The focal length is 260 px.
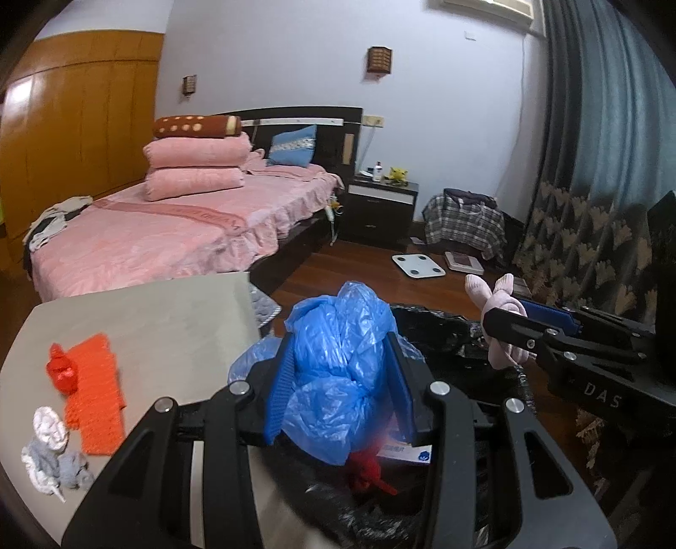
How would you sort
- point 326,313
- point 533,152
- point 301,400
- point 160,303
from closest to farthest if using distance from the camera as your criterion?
point 301,400
point 326,313
point 160,303
point 533,152

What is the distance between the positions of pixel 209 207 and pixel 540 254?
1929 millimetres

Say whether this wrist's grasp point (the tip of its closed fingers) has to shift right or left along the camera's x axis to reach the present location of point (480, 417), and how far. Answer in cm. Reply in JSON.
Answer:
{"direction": "right", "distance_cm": 4.4}

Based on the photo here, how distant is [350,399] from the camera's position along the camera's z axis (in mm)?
101

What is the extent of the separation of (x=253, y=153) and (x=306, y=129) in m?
0.55

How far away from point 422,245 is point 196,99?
2909 mm

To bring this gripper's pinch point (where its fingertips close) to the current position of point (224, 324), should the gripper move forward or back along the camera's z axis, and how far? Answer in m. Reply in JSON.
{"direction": "forward", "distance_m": 0.232}

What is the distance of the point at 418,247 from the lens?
1.96 m

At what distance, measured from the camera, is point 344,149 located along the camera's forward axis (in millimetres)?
1919

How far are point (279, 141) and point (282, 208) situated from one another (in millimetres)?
1065

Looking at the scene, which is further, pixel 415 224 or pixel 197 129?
pixel 415 224

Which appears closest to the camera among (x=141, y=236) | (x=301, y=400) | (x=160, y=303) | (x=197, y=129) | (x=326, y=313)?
(x=301, y=400)

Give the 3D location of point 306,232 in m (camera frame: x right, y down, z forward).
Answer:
(-0.193, -0.261, 1.479)

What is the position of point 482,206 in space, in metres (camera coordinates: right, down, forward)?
(1.018, -0.509, 1.619)

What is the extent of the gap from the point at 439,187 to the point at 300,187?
44.60 inches

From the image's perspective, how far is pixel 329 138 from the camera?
1.91 m

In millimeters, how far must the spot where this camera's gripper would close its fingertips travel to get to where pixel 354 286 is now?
31

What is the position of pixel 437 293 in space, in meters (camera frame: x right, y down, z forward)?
(0.561, 0.095, 1.422)

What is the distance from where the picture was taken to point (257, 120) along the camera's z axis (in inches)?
79.50

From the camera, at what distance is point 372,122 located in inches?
71.63

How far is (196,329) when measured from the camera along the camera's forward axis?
0.34 metres

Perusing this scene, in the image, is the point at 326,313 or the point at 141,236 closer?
the point at 326,313

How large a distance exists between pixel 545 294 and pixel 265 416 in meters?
1.73

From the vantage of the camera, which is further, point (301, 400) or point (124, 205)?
point (124, 205)

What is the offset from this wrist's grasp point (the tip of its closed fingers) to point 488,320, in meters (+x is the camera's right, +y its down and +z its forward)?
(0.091, -0.008, 0.009)

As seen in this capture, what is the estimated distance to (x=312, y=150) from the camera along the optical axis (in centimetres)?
181.5

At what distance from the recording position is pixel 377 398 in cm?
10.6
